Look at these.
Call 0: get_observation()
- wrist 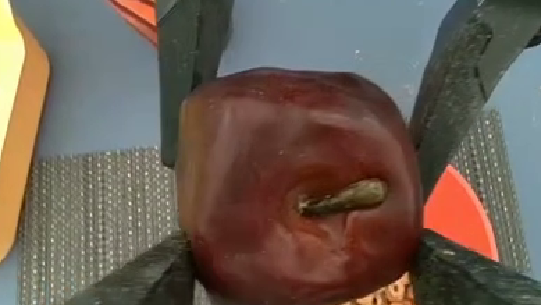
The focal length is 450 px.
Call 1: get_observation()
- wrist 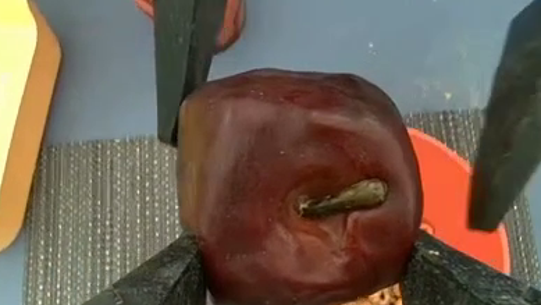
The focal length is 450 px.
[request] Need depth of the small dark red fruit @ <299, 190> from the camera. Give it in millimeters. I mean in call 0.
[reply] It's roughly 90 mm from the lens.
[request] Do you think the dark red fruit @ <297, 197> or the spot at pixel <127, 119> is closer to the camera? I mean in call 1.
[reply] The dark red fruit @ <297, 197> is closest.
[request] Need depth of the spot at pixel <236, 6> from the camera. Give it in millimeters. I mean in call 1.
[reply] The spot at pixel <236, 6> sits about 312 mm away.
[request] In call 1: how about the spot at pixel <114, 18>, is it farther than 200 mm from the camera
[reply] Yes.
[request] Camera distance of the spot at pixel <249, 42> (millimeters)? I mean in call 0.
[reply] Depth: 349 mm.
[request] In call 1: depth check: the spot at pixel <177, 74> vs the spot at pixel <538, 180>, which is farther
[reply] Probably the spot at pixel <538, 180>.
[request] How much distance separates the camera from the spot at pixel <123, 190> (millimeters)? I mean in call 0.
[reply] Its depth is about 326 mm.
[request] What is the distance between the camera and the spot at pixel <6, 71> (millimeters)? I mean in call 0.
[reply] I'd estimate 351 mm.
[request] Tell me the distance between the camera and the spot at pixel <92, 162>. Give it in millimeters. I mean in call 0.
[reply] Roughly 333 mm from the viewpoint.
